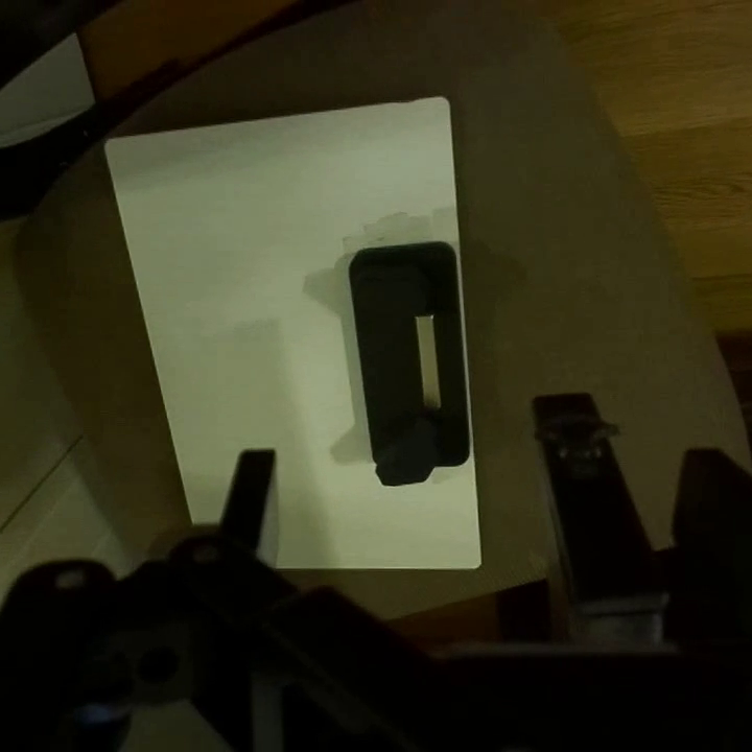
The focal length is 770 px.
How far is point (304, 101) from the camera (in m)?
0.413
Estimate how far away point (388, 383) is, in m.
0.449
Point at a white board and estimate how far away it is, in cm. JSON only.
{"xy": [230, 262], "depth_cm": 45.0}
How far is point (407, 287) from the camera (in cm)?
41.8
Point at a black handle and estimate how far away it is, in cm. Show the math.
Position in the image: (386, 334)
Edge pixels: (400, 246), (424, 480)
Span in pixels = √((424 − 400)² + (480 − 246)²) = 235 px
True span ≈ 13.4 cm
Distance = focal length × true span / span in pixels = 770 × 13.4 / 235 = 43.9 cm
